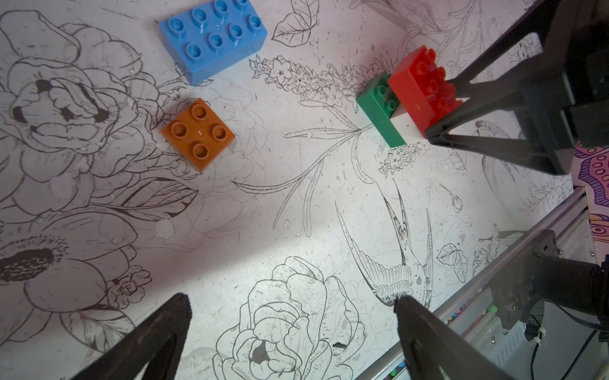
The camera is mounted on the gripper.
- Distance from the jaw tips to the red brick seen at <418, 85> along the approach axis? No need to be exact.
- ~120 mm
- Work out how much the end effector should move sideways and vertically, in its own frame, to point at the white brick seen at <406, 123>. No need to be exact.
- 102 mm right, 49 mm up
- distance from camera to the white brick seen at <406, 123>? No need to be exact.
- ~194 mm
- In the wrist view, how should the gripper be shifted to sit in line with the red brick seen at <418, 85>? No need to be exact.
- 97 mm right, 79 mm up
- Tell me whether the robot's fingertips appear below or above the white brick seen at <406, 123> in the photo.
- below
